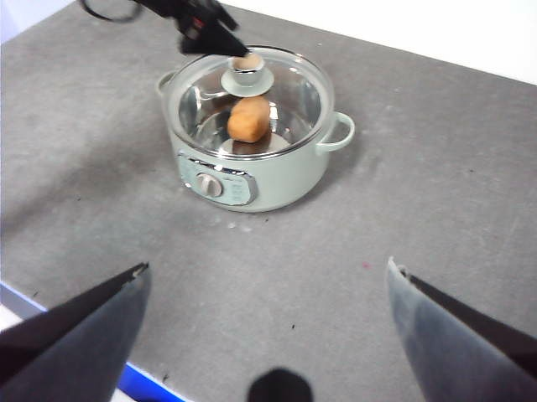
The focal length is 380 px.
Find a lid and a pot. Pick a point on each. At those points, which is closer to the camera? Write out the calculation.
Lid: pixel (299, 96), depth ≈ 58.9 cm
Pot: pixel (265, 175), depth ≈ 49.2 cm
Comparison: 49.2 < 58.9
Closer: pot
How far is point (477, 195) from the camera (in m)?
0.592
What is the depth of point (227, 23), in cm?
50.0
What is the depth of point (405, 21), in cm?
78.2
